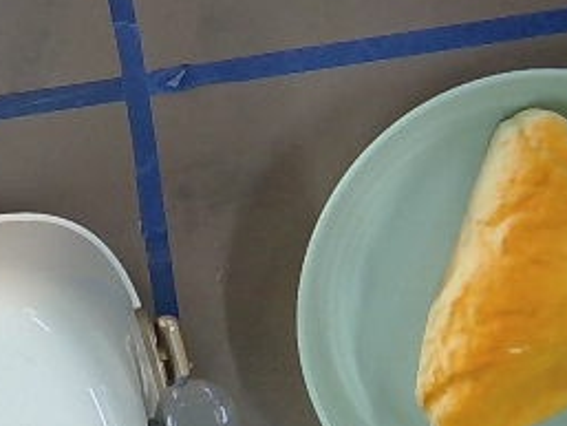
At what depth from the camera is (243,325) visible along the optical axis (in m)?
0.44

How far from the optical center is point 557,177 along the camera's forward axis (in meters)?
0.41

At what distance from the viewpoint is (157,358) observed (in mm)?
378

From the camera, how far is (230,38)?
43.0 cm

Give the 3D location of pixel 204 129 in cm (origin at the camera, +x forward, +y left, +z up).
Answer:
(43.2, 3.4, 3.6)

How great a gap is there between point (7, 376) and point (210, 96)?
191 millimetres

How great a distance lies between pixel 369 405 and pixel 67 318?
0.20 metres

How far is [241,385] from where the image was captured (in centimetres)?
44.6

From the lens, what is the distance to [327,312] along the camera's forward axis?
0.44 m

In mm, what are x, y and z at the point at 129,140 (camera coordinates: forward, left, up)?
(428, 65, 31)

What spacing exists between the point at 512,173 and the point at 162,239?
145 millimetres

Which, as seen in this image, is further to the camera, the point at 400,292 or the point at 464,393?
the point at 400,292

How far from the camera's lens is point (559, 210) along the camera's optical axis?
1.354 feet

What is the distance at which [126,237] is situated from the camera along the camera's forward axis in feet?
1.42

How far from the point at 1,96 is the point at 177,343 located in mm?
128

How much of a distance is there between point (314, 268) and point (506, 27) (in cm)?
13.1

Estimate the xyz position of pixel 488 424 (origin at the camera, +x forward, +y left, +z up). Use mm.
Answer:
(428, -83, -87)

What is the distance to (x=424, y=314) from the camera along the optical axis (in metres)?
0.45
